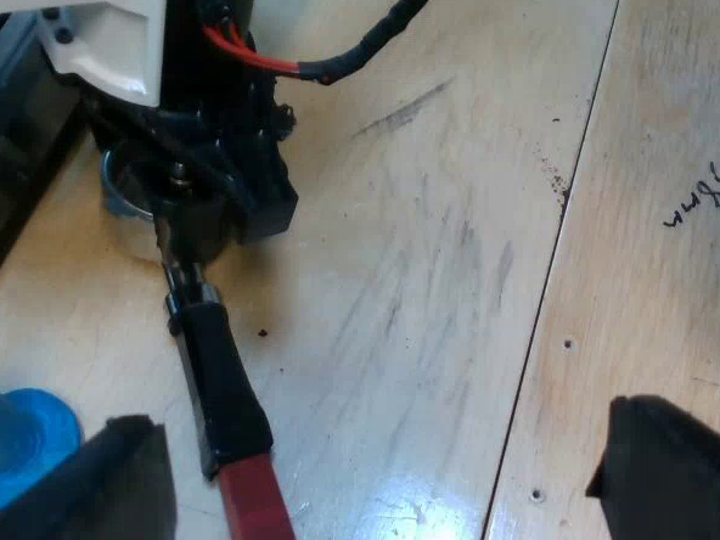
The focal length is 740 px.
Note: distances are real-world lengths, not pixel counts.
est. distance the point at x=446, y=23 to the point at x=122, y=181	22 centimetres
the point at x=527, y=223 camera distance	37 centimetres
less depth (the point at x=48, y=495 vs the point at x=498, y=308)	the point at x=48, y=495
greater camera distance (the point at x=122, y=181, the point at x=446, y=23)	the point at x=446, y=23
the point at x=111, y=28 depth from viewpoint	24 centimetres
the point at x=71, y=41 depth from viewpoint	25 centimetres
real distance the point at x=527, y=223 to the point at x=498, y=308	5 centimetres
